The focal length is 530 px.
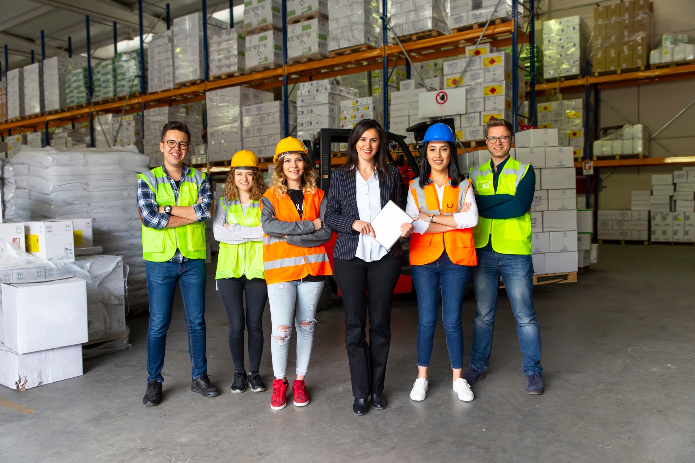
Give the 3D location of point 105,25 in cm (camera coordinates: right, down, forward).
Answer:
(-754, -642, 1647)

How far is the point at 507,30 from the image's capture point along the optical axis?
291 inches

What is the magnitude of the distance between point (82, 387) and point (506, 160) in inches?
131

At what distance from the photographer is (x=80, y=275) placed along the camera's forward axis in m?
4.65

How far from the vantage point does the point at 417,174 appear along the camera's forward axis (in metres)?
5.77

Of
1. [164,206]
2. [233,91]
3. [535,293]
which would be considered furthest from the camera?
[233,91]

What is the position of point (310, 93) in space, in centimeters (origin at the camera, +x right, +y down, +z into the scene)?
(-65, -241, 923)

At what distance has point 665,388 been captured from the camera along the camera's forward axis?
11.5 ft

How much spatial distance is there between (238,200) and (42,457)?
5.75 ft

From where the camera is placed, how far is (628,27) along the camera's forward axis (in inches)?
460

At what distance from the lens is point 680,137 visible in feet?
40.9

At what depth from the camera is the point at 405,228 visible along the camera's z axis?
284 cm

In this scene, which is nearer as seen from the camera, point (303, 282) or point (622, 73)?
point (303, 282)

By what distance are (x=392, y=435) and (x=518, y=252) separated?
4.44 ft

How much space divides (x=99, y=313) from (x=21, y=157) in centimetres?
239

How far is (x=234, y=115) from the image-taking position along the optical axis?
10.0 meters

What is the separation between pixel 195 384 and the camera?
3.58 metres

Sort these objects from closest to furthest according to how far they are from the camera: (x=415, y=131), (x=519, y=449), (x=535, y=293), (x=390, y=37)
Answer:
1. (x=519, y=449)
2. (x=415, y=131)
3. (x=535, y=293)
4. (x=390, y=37)

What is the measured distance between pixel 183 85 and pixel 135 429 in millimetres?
9206

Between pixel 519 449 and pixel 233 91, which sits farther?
pixel 233 91

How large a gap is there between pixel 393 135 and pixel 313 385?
286cm

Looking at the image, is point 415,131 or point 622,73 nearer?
point 415,131

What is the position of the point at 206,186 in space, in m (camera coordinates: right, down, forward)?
(-0.91, -0.29, 3.40)
